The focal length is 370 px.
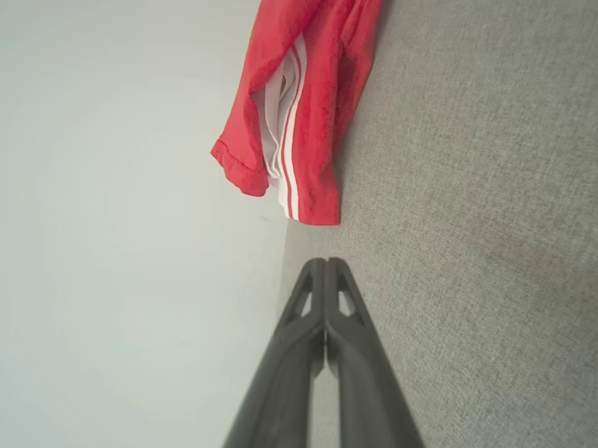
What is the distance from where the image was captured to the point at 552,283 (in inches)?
4.75

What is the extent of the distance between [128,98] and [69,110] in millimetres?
80

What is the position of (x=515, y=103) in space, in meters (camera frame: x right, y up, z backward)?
(0.092, 0.052, -0.148)

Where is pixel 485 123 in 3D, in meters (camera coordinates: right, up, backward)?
(0.087, 0.047, -0.163)

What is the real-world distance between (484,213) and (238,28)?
0.439 metres

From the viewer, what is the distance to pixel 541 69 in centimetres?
13.7

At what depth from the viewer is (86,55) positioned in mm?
487

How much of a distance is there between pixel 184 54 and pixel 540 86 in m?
0.461

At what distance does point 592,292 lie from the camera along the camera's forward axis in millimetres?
107

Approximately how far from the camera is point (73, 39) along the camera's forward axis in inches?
18.75

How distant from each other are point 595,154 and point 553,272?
4.3 centimetres

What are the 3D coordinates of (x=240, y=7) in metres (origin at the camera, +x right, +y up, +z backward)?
(-0.073, 0.274, -0.472)

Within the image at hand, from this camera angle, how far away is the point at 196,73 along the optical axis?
1.653 feet

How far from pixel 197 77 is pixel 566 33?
462mm

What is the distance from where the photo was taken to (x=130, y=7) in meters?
0.463

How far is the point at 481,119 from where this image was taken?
6.52 inches

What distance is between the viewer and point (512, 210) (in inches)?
5.58

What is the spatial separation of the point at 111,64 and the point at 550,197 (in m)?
0.533
